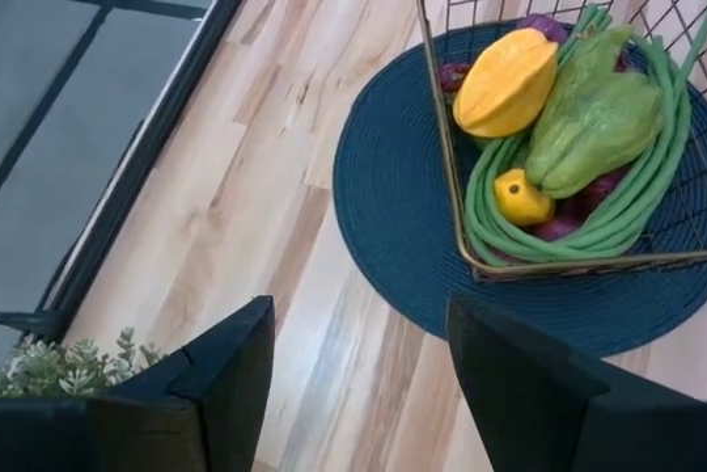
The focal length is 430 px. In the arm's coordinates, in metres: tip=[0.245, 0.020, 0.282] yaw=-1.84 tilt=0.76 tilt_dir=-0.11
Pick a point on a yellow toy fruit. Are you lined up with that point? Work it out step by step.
Yellow toy fruit: at (507, 85)
Spot straight below the gripper: (385, 389)
Error right in the picture ≈ 0.115 m
Error up in the picture ≈ 0.224 m
Picture right, in the arm's axes = (cos(yaw), sin(yaw)) = (cos(-1.84), sin(-1.84)) = (-0.266, -0.964)
Picture up, in the arm's axes = (-sin(yaw), cos(yaw)) = (0.964, -0.266)
Move = error right × picture right + error up × picture up = 0.115 × (-0.266, -0.964) + 0.224 × (0.964, -0.266) = (0.185, -0.170) m
Goal = tip + move = (0.245, 0.020) + (0.185, -0.170) = (0.430, -0.150) m
Length of the move = √(0.185² + (-0.170)²) = 0.251 m
Lined up (within 0.02 m)? 0.251 ≥ 0.02, so no
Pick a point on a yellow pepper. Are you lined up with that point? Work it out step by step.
Yellow pepper: at (524, 205)
Spot straight below the gripper: (385, 389)
Error right in the picture ≈ 0.118 m
Error up in the picture ≈ 0.128 m
Picture right, in the arm's axes = (cos(yaw), sin(yaw)) = (cos(-1.84), sin(-1.84)) = (-0.266, -0.964)
Picture up, in the arm's axes = (-sin(yaw), cos(yaw)) = (0.964, -0.266)
Move = error right × picture right + error up × picture up = 0.118 × (-0.266, -0.964) + 0.128 × (0.964, -0.266) = (0.092, -0.148) m
Goal = tip + move = (0.245, 0.020) + (0.092, -0.148) = (0.337, -0.128) m
Length of the move = √(0.092² + (-0.148)²) = 0.174 m
Lined up (within 0.02 m)? 0.174 ≥ 0.02, so no
